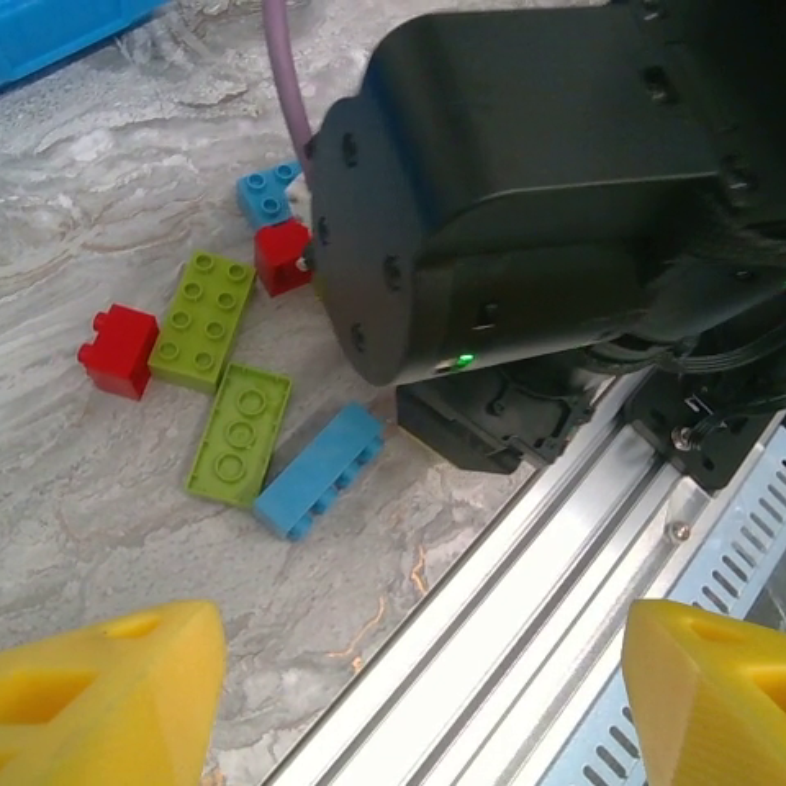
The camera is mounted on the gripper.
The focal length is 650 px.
**Question:** Holding the green brick at (x=200, y=323) in place, does the gripper have to shift left to align with it horizontally?
**Answer:** Yes.

**Question:** With respect to the green brick at (x=200, y=323), is the light blue brick at (x=328, y=465) on the right or the left as seen in the photo?
**Answer:** Right.

**Question:** In the picture, does the path from the light blue brick at (x=328, y=465) to the green brick at (x=200, y=323) go down or up?
**Answer:** Up.

